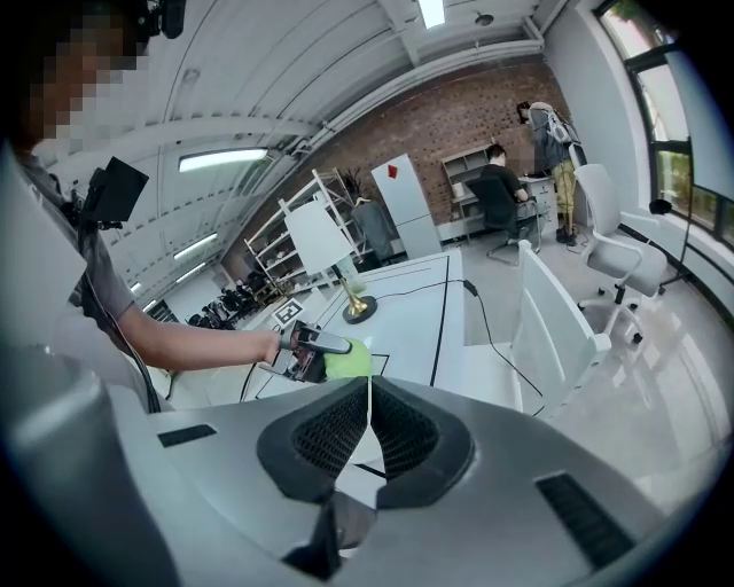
Operator: Tell me the distance from the camera to the vegetable seen at [348, 360]. Use cm.
Robot: I'd say 29 cm.
Operator: What's farther from the viewpoint: the surface at [473, 224] or the surface at [236, 260]?
Robot: The surface at [236, 260] is further.
Operator: So how far is the vegetable seen at [348, 360] from the surface at [517, 198]? Use cm.
Robot: Roughly 200 cm in a straight line.
